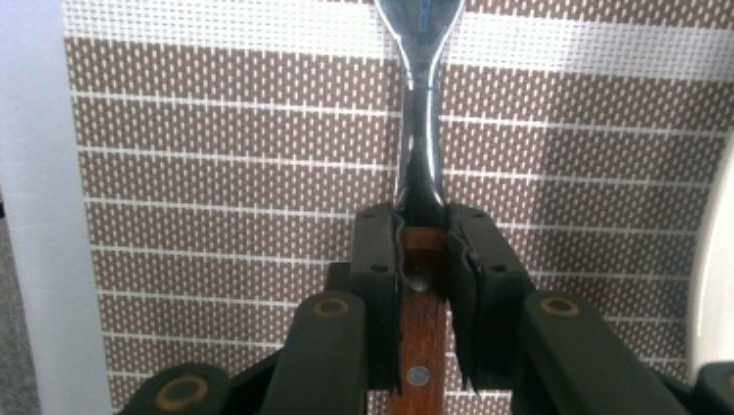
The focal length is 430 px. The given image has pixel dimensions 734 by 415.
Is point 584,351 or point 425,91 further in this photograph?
point 425,91

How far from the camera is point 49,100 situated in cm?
10.1

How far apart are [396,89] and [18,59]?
8.6 cm

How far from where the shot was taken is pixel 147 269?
4.49 inches

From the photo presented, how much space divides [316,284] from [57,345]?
0.076 meters

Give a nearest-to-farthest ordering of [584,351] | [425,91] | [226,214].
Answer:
[584,351]
[425,91]
[226,214]

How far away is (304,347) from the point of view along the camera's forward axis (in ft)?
0.200

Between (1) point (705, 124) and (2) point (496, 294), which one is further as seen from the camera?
(1) point (705, 124)

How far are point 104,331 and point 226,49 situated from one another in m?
0.085

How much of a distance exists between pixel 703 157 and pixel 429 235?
0.075 meters

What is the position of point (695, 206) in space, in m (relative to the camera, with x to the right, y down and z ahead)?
(0.086, 0.000, 0.107)

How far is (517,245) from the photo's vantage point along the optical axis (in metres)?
0.111

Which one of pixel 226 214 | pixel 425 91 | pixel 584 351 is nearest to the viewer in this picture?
pixel 584 351

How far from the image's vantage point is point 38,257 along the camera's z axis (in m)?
0.113

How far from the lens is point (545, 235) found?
110mm

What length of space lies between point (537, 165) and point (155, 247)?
10.0 centimetres

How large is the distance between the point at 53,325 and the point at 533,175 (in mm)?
136

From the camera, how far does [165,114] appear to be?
10.2 centimetres

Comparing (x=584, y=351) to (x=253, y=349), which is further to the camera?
(x=253, y=349)

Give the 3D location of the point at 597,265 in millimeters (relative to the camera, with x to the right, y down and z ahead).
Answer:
(62, 16, 112)

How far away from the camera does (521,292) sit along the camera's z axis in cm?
7.3

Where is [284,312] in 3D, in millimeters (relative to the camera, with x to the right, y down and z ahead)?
(-22, 29, 118)

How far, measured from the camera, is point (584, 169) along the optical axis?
104 millimetres
